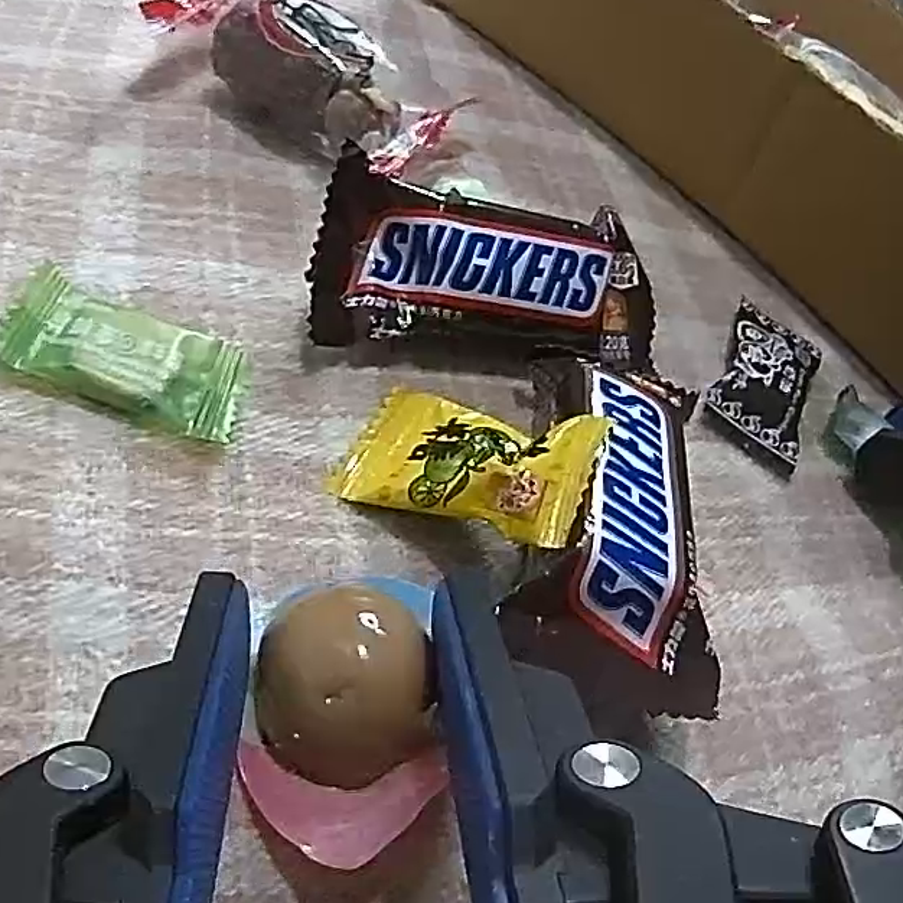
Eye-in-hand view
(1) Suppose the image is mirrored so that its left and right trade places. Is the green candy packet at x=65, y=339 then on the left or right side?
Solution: right
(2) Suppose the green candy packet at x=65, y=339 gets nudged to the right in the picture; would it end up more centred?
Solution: yes
